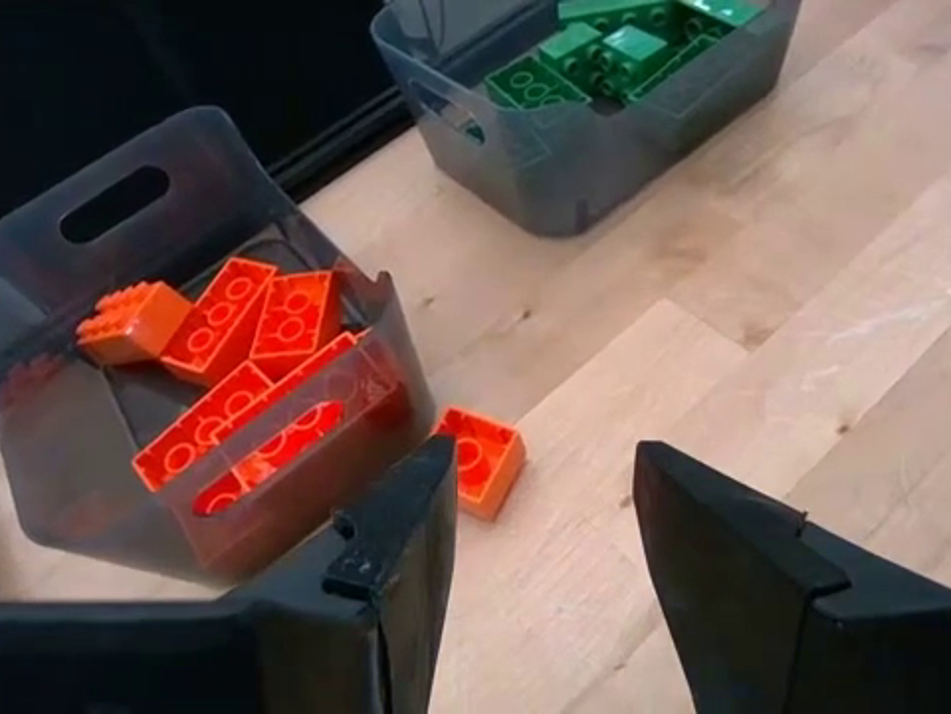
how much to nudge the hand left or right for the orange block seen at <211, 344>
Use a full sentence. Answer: The left/right displacement of the orange block seen at <211, 344> relative to the tool tip is 136 mm to the left.
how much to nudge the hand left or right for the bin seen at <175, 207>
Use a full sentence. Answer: The left/right displacement of the bin seen at <175, 207> relative to the tool tip is 170 mm to the left.
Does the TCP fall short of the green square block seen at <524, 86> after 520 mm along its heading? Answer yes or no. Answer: No
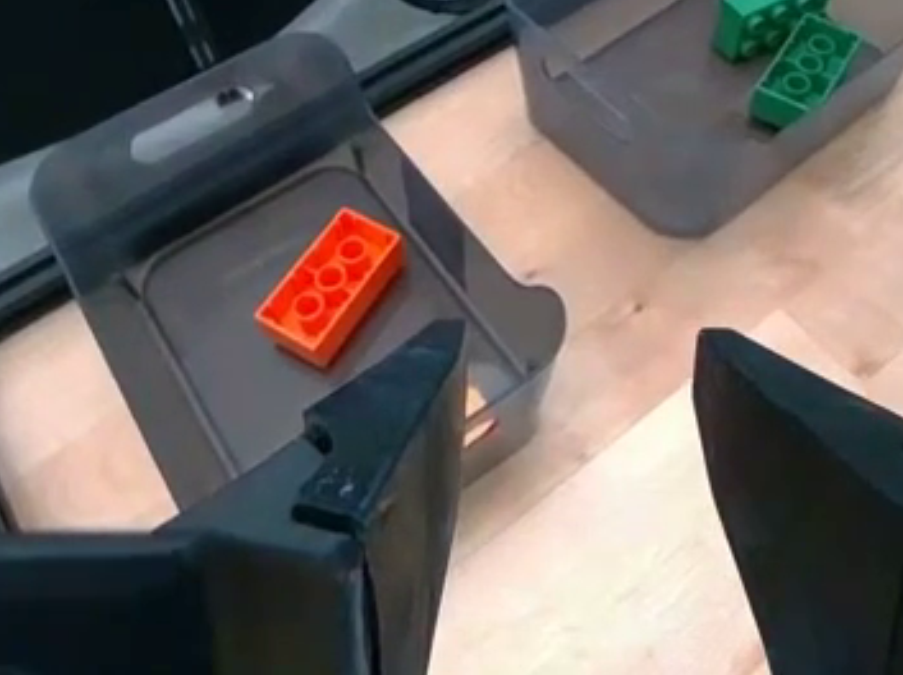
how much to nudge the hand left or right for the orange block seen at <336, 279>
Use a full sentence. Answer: The left/right displacement of the orange block seen at <336, 279> relative to the tool tip is 86 mm to the left.
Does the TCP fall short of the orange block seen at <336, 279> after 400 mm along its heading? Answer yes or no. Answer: No
